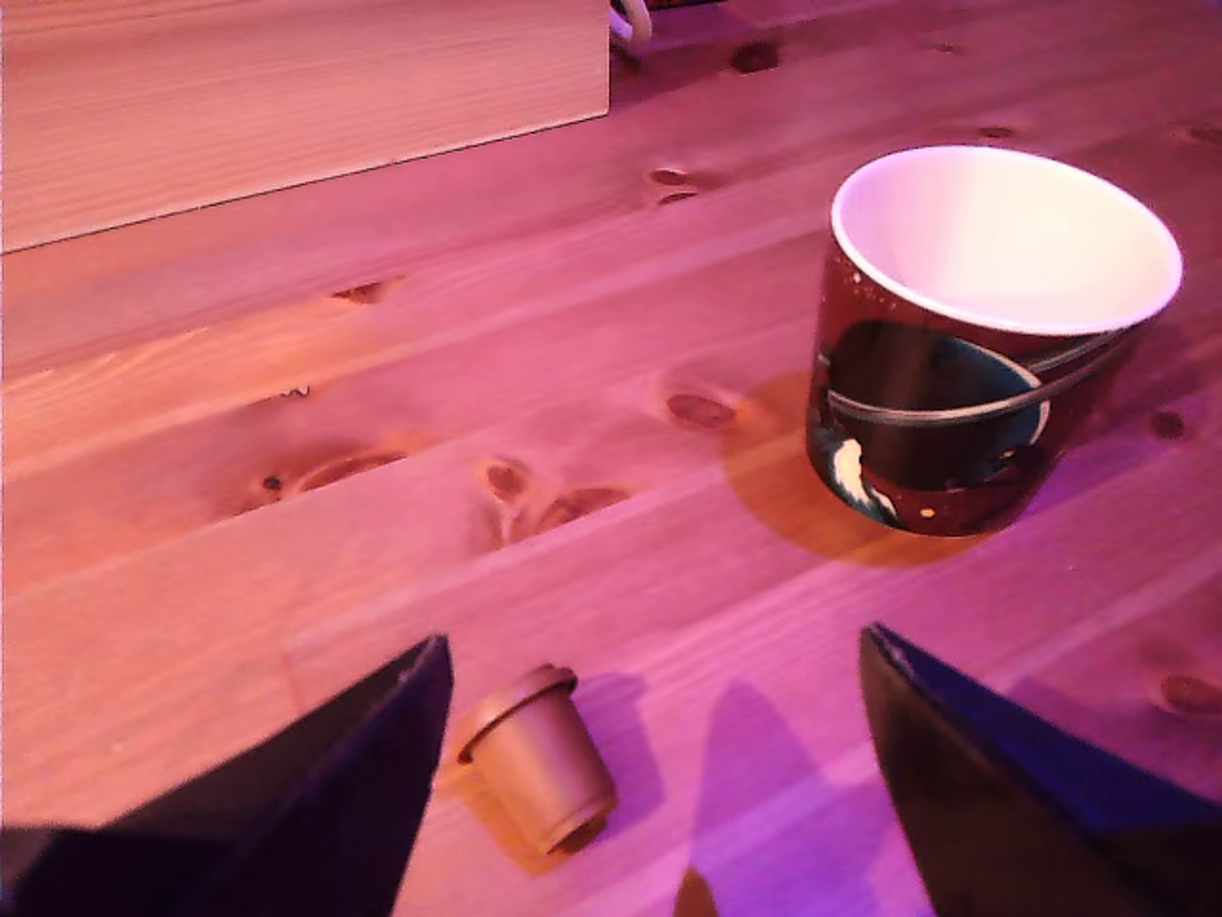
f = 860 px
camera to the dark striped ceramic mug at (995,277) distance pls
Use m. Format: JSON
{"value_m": 0.25}
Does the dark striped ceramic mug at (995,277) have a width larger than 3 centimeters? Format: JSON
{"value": true}
